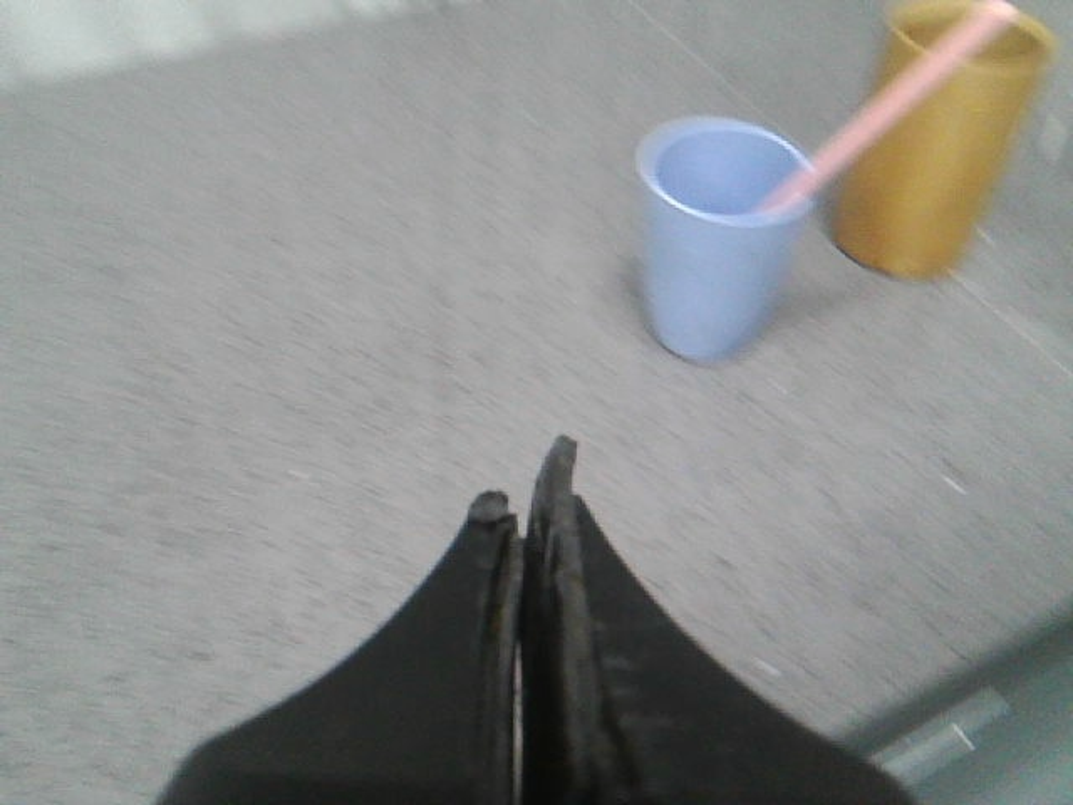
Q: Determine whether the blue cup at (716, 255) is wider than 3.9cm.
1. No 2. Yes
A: 2. Yes
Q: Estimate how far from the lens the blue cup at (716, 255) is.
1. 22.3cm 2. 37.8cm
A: 2. 37.8cm
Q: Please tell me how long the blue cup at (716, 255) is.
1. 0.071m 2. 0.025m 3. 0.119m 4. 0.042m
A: 3. 0.119m
